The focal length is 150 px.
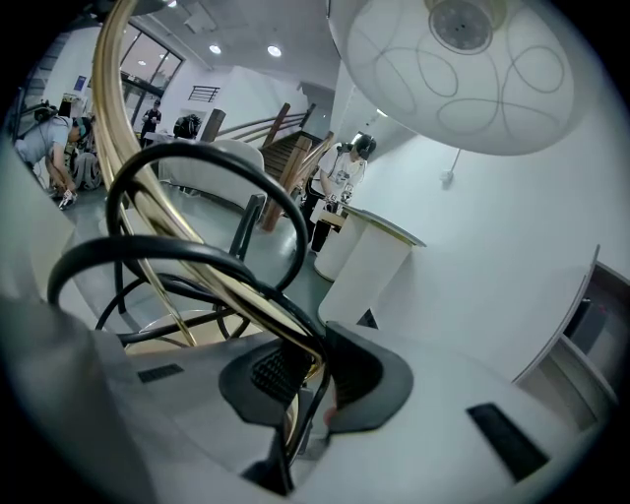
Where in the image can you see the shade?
(472,68)

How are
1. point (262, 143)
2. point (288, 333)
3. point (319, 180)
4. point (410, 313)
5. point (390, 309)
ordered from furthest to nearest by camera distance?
point (262, 143)
point (319, 180)
point (390, 309)
point (410, 313)
point (288, 333)

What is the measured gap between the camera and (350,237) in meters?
1.344

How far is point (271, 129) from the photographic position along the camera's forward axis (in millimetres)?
2942

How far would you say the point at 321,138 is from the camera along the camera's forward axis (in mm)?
4274

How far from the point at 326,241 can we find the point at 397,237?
3.001ft

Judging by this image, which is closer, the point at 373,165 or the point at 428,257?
the point at 428,257

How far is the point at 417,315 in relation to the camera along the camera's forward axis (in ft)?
2.415

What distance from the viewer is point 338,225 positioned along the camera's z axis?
1416mm

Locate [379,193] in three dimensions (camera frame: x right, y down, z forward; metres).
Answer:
(0.899, -0.858, 2.078)

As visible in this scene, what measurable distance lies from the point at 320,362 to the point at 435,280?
92.4 cm

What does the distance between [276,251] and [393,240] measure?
126.2 cm

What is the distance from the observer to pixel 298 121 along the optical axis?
3.974 m

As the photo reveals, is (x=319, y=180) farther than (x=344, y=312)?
Yes

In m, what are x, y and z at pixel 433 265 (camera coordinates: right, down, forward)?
(0.694, 0.091, 0.779)

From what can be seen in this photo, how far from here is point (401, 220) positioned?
131.0 centimetres

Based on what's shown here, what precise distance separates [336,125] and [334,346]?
12.761 ft

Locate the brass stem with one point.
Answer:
(148, 212)

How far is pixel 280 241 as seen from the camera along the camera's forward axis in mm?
1890
